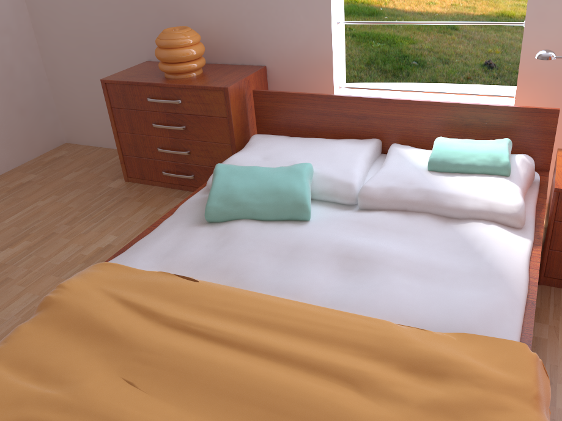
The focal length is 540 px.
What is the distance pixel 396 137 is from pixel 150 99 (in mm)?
1295

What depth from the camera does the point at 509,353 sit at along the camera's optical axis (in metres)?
1.34

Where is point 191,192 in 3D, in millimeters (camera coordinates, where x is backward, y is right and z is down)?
(-3068, -506, -100)

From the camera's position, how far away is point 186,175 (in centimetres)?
304

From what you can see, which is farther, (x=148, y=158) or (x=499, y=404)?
(x=148, y=158)

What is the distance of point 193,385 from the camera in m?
1.35

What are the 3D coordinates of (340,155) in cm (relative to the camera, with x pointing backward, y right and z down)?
(-239, 27, -24)

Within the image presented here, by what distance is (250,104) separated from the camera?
2865 mm

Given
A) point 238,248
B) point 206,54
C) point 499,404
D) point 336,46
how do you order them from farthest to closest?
point 206,54, point 336,46, point 238,248, point 499,404

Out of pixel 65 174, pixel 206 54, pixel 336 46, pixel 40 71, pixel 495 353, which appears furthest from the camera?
pixel 40 71

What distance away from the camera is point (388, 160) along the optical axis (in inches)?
90.4

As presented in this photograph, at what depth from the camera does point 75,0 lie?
332 cm

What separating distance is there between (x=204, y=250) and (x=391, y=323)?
0.76 meters

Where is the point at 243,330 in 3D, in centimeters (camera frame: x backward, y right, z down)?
(-150, -10, 33)

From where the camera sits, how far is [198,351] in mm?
1445

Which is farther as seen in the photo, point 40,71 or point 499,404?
point 40,71

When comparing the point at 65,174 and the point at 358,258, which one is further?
the point at 65,174

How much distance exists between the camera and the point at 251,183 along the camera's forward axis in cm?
212

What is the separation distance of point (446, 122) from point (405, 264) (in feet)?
3.05

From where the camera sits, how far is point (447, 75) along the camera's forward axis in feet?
15.1

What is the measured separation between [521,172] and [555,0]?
30.1 inches

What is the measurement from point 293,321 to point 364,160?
1.07 metres

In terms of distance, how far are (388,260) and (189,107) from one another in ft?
4.91
